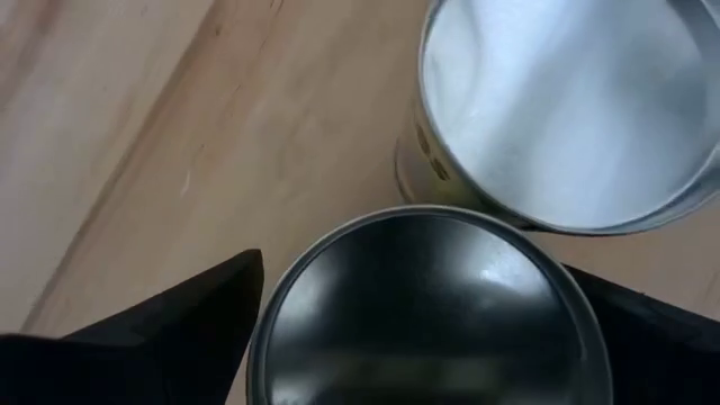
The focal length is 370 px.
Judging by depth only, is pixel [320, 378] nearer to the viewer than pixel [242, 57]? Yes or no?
Yes.
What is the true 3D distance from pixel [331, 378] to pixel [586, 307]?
Approximately 54 mm.
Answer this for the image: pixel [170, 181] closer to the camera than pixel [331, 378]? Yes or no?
No.
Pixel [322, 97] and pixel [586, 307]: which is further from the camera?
Pixel [322, 97].
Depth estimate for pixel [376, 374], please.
Approximately 76 mm.
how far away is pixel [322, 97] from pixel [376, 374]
Approximately 137 mm.
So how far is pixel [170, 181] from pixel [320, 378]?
Approximately 140 mm.
